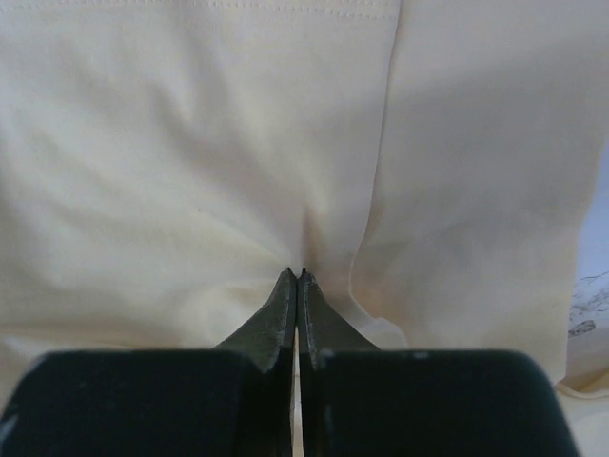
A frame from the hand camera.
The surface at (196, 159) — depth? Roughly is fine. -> I'd estimate 5 inches.
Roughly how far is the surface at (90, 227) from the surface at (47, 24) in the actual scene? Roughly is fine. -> ~3 inches
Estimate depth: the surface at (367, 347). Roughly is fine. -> That's 3 inches.
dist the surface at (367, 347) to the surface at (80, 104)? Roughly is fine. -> approx 5 inches
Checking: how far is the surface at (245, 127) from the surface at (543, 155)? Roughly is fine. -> I get 4 inches.
